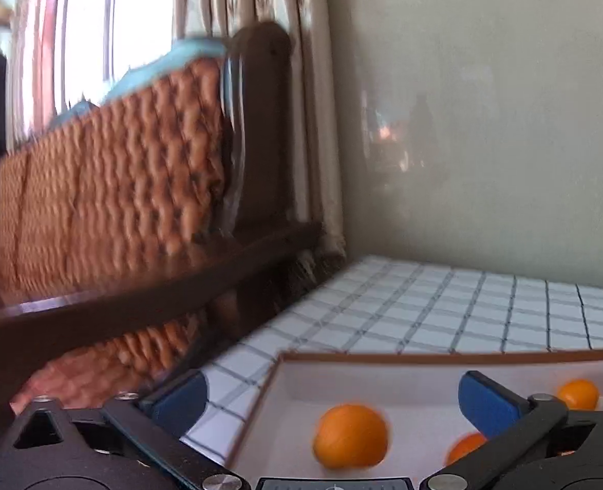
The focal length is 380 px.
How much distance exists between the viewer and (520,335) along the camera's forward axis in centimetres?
34.0

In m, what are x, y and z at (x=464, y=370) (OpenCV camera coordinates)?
(0.112, 0.085, 0.239)

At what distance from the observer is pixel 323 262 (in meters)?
0.66

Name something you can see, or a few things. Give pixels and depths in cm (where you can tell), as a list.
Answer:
- half-hidden orange [467,445]
- round orange fruit [351,435]: 18.4 cm

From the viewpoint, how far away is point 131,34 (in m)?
1.08

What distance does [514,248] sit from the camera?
0.52m

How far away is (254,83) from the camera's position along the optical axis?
530 mm

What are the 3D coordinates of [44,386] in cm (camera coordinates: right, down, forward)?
(-46.8, 23.7, 54.4)

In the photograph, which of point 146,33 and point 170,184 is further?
point 146,33

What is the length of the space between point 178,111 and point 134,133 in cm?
13.1

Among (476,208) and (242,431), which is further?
(476,208)

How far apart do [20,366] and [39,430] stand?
22.4cm

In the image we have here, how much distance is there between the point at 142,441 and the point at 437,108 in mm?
587

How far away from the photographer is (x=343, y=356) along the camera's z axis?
10.24 inches

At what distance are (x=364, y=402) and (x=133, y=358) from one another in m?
0.53

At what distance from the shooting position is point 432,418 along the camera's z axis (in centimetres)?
23.9

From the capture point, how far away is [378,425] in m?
0.19

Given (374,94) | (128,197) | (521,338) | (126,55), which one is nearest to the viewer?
(521,338)
